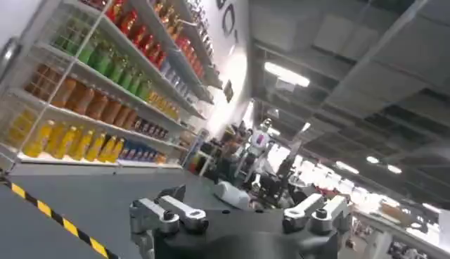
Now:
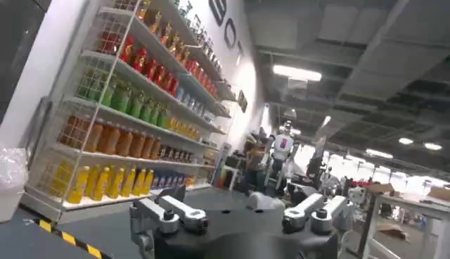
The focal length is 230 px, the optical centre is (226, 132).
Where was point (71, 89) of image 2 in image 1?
[46, 36]
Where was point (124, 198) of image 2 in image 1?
[88, 161]
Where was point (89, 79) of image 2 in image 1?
[69, 29]
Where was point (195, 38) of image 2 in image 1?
[191, 15]
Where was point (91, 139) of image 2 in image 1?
[60, 93]
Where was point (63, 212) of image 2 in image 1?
[17, 164]
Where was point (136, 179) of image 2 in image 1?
[104, 145]
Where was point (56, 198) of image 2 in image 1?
[11, 148]
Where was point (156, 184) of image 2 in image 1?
[125, 155]
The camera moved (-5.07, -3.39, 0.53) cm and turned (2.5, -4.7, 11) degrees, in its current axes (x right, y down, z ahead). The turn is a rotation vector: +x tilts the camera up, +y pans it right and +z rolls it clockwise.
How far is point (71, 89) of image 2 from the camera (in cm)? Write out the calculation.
Match in image 1: (46, 36)
Lens distortion: small
Without the rotation = (46, 36) rotated by (-2.5, 4.7, -11) degrees = (64, 84)
Parallax in x = 64 - 71 = -7 px, too small to triangulate
Depth: about 157.3 cm
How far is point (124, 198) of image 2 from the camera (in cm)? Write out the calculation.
Match in image 1: (88, 161)
Lens distortion: small
Without the rotation = (88, 161) rotated by (-2.5, 4.7, -11) degrees = (120, 193)
Parallax in y = 193 - 198 = -5 px, too small to triangulate
Depth: about 215.5 cm
